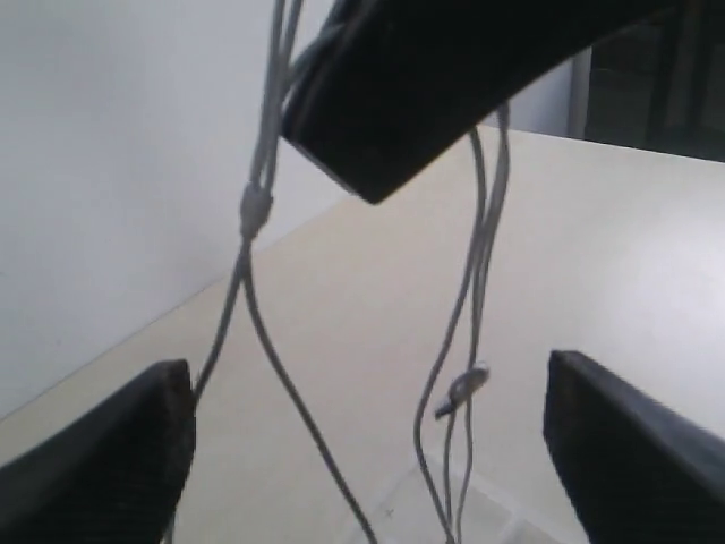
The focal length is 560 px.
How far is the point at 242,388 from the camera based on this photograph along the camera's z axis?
0.570 metres

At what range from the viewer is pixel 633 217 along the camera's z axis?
2.403 feet

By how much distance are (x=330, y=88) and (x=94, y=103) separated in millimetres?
530

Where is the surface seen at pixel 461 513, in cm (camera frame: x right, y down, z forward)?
(7.7, 20.4, 43.0)

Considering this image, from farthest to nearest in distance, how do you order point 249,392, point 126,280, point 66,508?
point 126,280, point 249,392, point 66,508

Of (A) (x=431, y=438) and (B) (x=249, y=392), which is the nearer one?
(A) (x=431, y=438)

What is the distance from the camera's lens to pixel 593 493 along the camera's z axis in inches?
3.90

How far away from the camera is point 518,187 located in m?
0.836

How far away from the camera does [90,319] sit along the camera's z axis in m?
0.613

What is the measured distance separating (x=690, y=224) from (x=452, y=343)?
1.184 feet

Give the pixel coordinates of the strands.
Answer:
[476,294]

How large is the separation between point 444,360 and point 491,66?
48.6cm

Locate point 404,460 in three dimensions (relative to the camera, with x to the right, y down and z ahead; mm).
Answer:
(38, 181, 474)

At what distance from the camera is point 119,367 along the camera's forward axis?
24.41 inches

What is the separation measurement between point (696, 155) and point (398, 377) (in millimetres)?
2113

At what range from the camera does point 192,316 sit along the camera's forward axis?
67.9 cm

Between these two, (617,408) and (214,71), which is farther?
(214,71)

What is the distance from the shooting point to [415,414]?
51.4 cm
